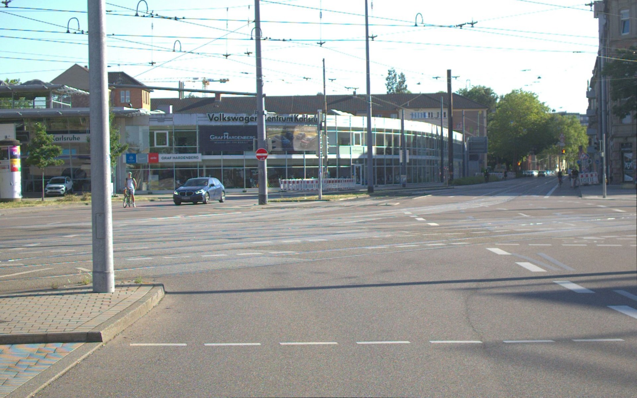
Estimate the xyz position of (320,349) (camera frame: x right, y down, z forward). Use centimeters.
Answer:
(4, 140, 1034)

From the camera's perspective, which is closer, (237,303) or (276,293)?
(237,303)

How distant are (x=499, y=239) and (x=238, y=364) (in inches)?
639

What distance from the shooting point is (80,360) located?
30.6 ft

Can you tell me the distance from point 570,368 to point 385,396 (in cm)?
228

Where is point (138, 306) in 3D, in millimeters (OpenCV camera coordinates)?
(-1942, 1216, 12443)

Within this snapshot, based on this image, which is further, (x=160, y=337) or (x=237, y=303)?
(x=237, y=303)

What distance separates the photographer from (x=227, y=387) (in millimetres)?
8295

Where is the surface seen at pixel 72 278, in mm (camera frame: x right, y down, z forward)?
(-3648, 1244, 16986)

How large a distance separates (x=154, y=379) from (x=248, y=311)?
4567 millimetres

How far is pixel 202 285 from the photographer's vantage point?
1581cm

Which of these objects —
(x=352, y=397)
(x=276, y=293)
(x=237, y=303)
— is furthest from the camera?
(x=276, y=293)

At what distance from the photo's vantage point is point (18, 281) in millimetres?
16665

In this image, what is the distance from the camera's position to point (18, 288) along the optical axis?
612 inches

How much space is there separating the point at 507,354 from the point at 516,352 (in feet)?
0.57

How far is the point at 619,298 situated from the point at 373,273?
436 cm

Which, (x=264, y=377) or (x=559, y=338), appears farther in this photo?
(x=559, y=338)

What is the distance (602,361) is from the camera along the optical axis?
9.80 meters

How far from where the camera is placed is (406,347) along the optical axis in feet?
34.4

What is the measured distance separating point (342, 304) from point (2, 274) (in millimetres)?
6559

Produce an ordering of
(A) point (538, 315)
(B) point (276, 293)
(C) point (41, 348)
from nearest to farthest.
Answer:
(C) point (41, 348) < (A) point (538, 315) < (B) point (276, 293)

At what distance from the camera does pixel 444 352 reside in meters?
10.2

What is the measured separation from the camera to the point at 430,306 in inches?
539
